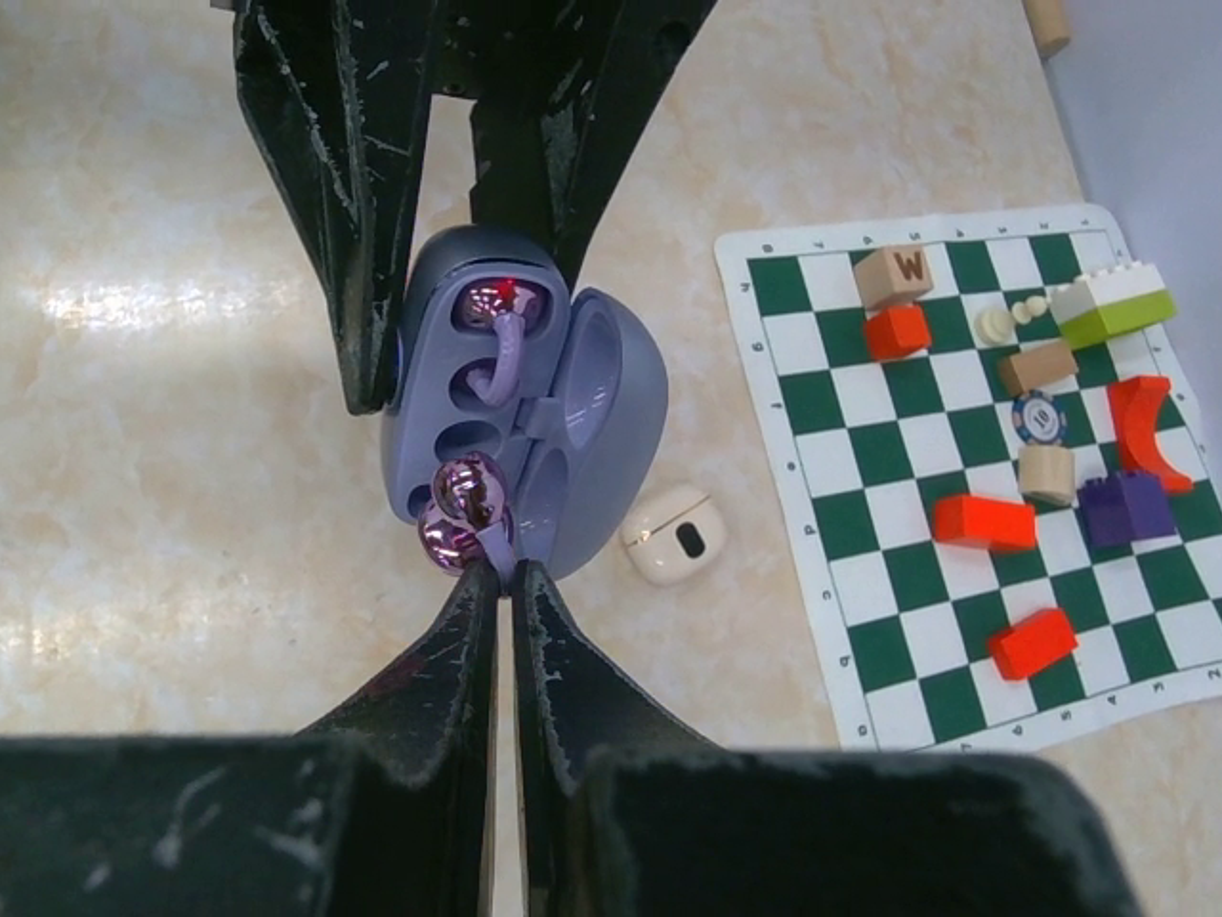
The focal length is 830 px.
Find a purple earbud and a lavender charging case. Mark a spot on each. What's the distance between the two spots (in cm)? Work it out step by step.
Purple earbud: pixel (499, 304), depth ≈ 14.0 cm
Lavender charging case: pixel (573, 434), depth ≈ 14.8 cm
Difference in the image plane ≈ 2.5 cm
Depth difference = 14.8 − 14.0 = 0.8 cm
Distance = √(difference in the image plane² + depth difference²) = √(2.5² + 0.8²) = 2.6 cm
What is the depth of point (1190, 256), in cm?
55.3
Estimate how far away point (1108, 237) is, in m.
0.581
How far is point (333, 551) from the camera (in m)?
0.403
